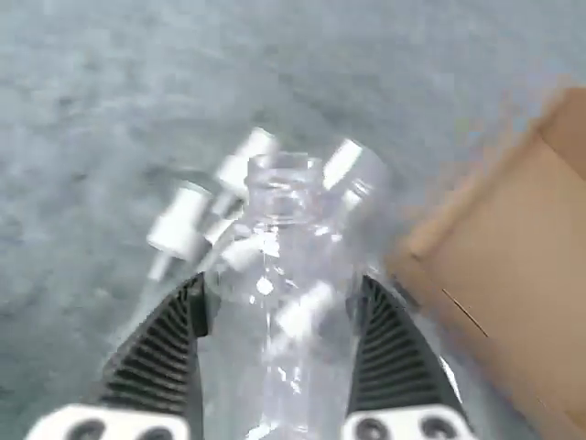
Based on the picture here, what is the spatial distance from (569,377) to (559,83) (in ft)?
0.769

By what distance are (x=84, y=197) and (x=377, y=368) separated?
0.216 metres

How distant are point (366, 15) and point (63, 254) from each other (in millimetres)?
269

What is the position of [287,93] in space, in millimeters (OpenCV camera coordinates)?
(-9, -87, 284)

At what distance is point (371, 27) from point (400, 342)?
282 mm

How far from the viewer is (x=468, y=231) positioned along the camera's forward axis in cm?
29.4

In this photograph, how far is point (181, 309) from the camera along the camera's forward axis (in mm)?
107

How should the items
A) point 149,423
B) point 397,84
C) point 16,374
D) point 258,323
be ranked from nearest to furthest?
point 149,423 → point 258,323 → point 16,374 → point 397,84

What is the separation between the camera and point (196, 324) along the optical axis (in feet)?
0.359

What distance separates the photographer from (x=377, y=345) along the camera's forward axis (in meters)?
0.098

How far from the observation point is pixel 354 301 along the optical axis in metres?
0.119

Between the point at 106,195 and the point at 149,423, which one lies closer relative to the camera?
the point at 149,423

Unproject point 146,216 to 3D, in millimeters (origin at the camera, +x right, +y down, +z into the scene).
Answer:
(-92, -2, 247)

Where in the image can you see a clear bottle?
(285, 211)

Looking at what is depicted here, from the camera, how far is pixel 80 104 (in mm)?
257

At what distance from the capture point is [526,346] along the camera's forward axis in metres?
0.275

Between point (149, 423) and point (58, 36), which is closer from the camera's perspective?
point (149, 423)

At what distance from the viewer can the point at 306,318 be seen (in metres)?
0.125
